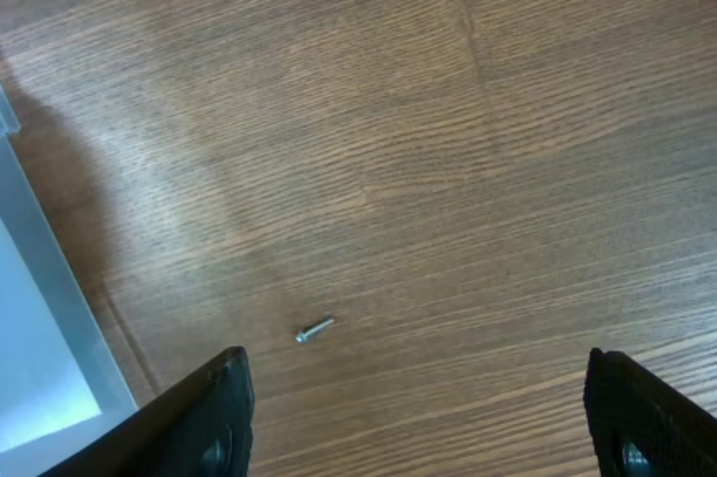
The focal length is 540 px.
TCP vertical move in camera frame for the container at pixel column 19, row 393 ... Down.
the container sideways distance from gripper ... Left by 234 mm.
